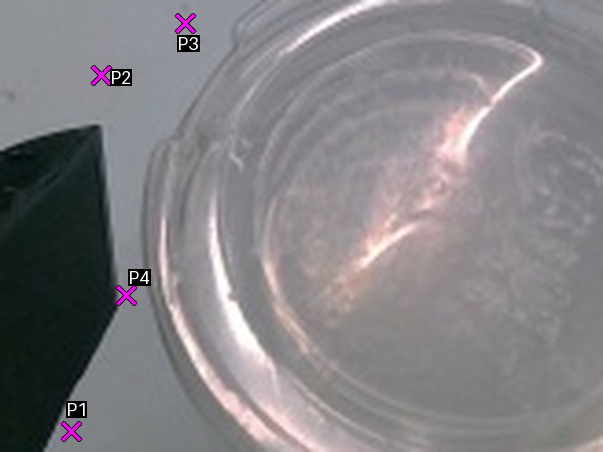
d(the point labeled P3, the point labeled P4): 107 mm
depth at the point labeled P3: 298 mm
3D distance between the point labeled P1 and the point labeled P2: 125 mm
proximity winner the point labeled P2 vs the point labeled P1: The point labeled P1
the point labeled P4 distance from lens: 256 mm
